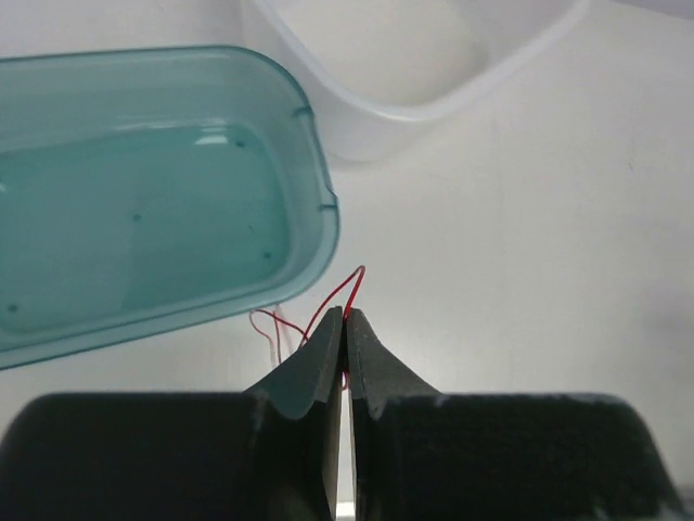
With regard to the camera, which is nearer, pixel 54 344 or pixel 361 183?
pixel 54 344

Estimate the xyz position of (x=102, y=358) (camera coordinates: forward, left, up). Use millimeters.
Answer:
(410, 224, -86)

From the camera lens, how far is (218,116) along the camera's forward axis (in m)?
0.472

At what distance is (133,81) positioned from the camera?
417 millimetres

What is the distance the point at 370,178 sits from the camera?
503 millimetres

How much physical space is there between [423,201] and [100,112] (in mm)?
360

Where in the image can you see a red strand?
[338,289]

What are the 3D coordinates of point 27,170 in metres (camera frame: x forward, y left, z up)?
(0.432, 0.310, 0.098)

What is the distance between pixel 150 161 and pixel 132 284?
134 mm

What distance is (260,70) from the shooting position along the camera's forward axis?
0.419 meters

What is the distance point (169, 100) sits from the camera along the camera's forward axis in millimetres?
444

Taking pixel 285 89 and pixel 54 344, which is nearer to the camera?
pixel 54 344

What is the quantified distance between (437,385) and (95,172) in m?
0.426

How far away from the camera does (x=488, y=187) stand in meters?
0.534

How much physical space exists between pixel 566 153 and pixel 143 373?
587 mm

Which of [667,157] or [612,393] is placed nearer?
[612,393]

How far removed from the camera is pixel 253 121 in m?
0.470

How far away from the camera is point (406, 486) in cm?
2.9
